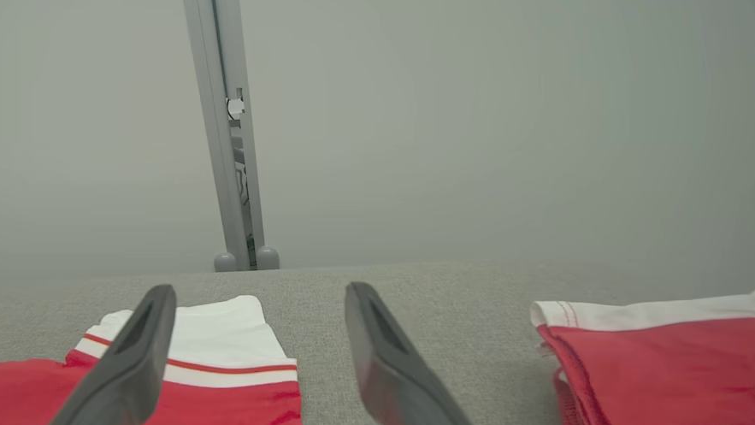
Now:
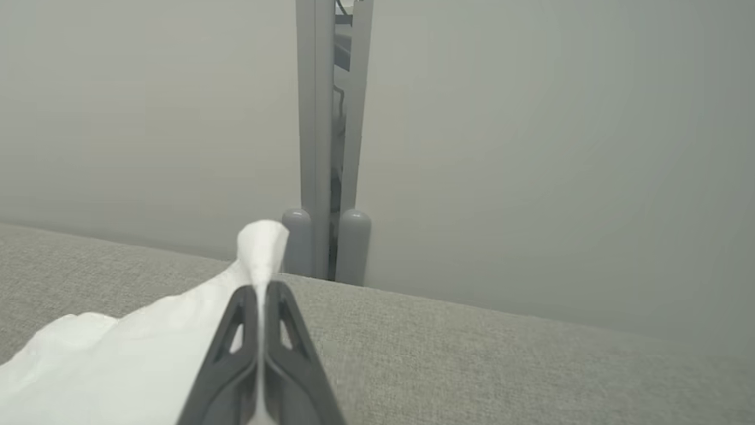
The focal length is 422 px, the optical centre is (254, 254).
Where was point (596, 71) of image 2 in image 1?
[381, 142]
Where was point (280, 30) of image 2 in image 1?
[195, 137]
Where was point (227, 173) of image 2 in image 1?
[168, 236]
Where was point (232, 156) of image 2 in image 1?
[171, 223]
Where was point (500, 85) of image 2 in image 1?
[333, 156]
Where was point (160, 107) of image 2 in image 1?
[112, 196]
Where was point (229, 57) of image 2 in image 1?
[163, 157]
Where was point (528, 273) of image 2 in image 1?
[382, 270]
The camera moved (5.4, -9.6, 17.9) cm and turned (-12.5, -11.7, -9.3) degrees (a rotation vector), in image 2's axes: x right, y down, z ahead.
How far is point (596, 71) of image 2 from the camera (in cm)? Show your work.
Match in image 1: (381, 142)
Lens distortion: too large to triangulate
Depth by eye ≈ 33.9 cm
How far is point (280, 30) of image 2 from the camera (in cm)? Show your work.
Match in image 1: (195, 137)
Lens distortion: small
With the camera's turn undone = (195, 137) rotated by (12.5, 11.7, 9.3) degrees = (310, 29)
Shift in x = 310 - 280 = 30 px
Pixels from centre = 310 - 254 = 56 px
Depth = (focal length × move right - pixels from centre × move ahead) / shift = (422 × 5.4 - 56 × 17.9) / 30 = (2278.8 - 1002.4) / 30 = 1276.4 / 30 = 42.5 cm
